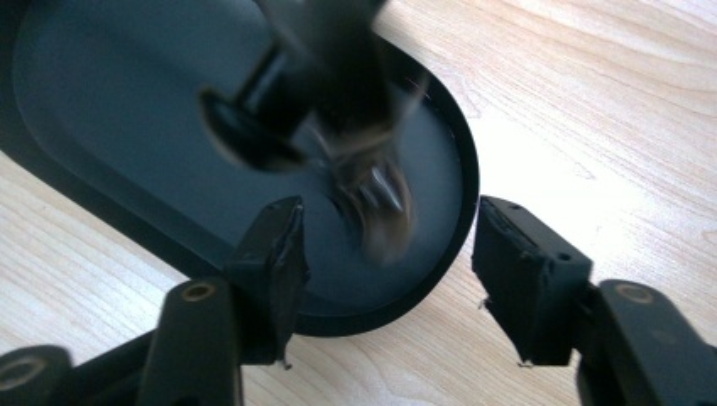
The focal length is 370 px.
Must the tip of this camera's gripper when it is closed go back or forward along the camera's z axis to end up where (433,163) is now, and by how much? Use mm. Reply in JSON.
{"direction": "forward", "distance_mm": 94}

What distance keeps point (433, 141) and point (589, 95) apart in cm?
8.9

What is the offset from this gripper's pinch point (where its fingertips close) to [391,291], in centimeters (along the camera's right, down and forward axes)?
(1.0, 4.3, 9.3)

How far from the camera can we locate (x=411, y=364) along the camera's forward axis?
0.670ft

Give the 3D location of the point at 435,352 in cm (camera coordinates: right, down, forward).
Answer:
(4.3, 8.3, 20.3)

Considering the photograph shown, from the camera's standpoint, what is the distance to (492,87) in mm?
206

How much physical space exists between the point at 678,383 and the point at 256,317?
0.218 ft

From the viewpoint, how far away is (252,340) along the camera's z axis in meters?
0.074

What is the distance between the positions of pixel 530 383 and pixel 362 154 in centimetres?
15.5

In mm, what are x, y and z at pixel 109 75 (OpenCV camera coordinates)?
(-153, -78, 224)

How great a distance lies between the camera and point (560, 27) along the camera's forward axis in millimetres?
204

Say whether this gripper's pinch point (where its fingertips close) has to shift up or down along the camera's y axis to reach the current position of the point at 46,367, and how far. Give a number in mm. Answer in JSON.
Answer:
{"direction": "down", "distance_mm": 17}

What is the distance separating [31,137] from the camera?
22.5 cm

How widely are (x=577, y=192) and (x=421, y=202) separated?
8.5 cm

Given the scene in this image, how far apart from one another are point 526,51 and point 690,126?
0.315 feet

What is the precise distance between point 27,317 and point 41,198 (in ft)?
0.238

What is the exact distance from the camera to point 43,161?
0.224m

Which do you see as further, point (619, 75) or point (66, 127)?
point (66, 127)

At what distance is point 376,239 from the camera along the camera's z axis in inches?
8.15

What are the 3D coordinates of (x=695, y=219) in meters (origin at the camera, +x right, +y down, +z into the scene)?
(0.181, 0.009, 0.196)

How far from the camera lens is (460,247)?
202 millimetres

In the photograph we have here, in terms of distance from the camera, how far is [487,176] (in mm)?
205

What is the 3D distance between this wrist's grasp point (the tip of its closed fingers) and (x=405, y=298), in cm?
10.5

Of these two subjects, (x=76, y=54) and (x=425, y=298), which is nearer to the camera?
(x=425, y=298)
